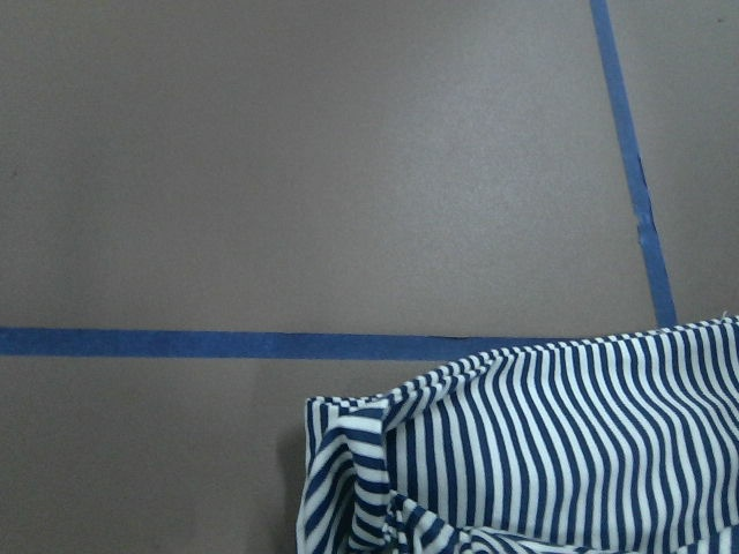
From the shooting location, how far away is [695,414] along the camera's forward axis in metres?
0.203

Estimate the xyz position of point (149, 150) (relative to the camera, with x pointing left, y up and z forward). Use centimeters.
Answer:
(8.9, 5.2, 21.7)

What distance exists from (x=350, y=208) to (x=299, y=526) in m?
0.121

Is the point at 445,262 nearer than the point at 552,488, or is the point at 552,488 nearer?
the point at 552,488

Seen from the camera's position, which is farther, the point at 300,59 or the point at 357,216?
the point at 300,59

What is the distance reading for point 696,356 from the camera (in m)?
0.215

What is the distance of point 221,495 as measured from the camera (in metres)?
0.180

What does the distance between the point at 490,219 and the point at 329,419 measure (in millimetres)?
111

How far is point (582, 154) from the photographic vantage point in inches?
9.81

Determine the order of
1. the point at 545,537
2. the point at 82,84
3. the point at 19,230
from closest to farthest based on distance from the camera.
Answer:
the point at 545,537 < the point at 19,230 < the point at 82,84

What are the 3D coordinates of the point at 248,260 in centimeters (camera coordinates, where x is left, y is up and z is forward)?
(4.7, 0.8, 20.8)

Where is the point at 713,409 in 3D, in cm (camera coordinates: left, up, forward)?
(-13.3, -5.0, 20.7)

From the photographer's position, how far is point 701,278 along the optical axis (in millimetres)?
237

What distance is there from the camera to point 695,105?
27.0cm

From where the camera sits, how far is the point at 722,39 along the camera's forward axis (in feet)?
0.943

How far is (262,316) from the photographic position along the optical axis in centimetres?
20.2

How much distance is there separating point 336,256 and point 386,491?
94mm

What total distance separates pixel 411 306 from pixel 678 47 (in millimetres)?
208

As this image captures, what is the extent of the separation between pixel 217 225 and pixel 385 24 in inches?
5.09

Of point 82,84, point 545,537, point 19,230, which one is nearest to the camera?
point 545,537

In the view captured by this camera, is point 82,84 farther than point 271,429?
Yes

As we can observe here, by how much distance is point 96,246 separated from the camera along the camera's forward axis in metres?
0.201

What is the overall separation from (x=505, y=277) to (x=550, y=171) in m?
0.059
